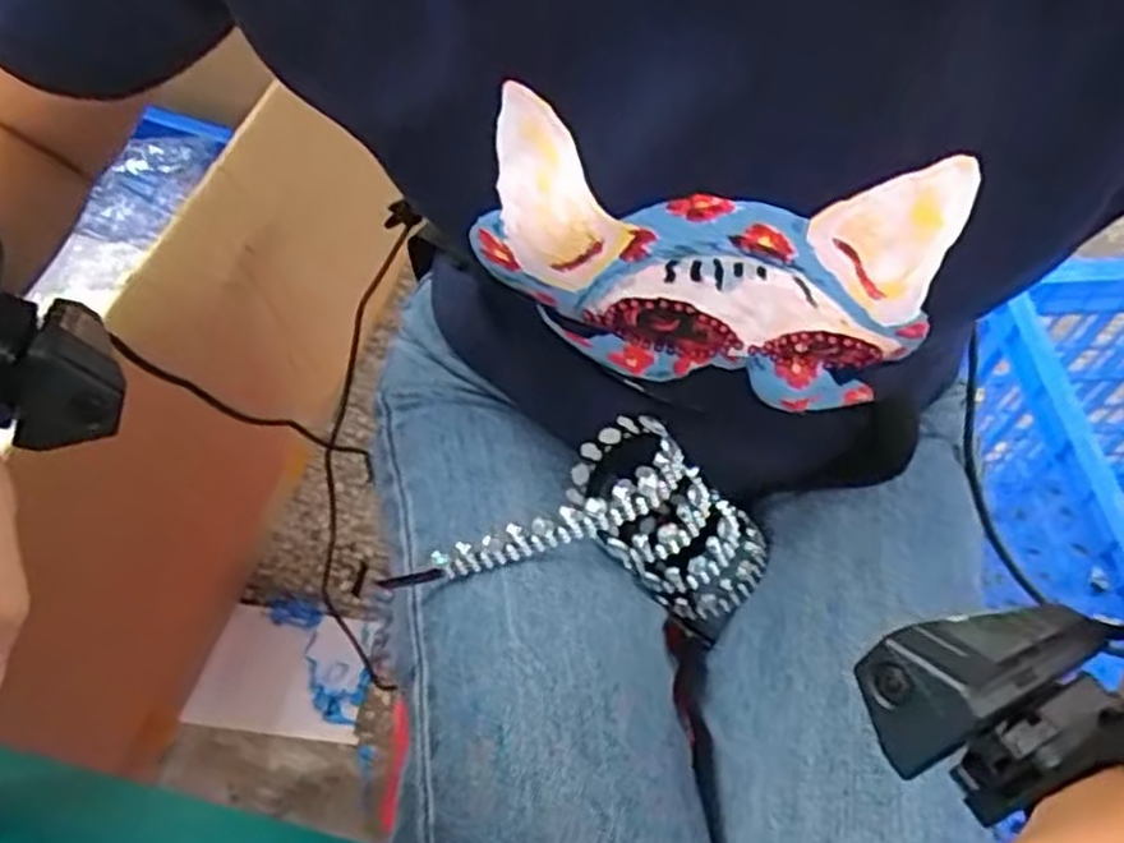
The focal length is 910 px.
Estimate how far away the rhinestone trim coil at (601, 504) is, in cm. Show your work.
Endpoints: (379, 581), (714, 640)
Actual size ≈ 15.8 cm
Size in the image = sqrt((714 - 379)^2 + (640 - 581)^2) = 340 px
Depth = focal length * actual size / size in the image = 910 * 15.8 / 340 = 42.3 cm
